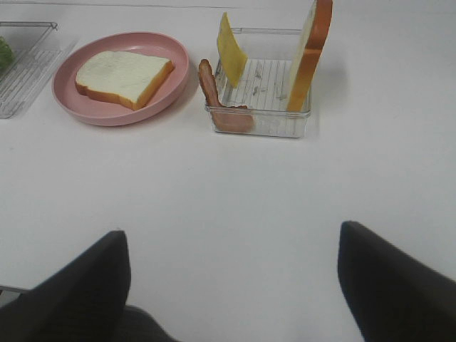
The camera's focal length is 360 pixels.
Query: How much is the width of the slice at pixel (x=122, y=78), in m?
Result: About 0.128 m, judging by the image.
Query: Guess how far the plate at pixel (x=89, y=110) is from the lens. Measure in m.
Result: 0.519 m from the camera.
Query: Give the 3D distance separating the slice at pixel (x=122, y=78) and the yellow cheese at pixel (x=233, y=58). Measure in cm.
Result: About 16.7 cm.
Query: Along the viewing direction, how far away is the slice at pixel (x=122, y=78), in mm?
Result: About 531 mm.
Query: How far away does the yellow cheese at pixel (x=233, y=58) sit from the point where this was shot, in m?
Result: The camera is 0.541 m from the yellow cheese at pixel (x=233, y=58).
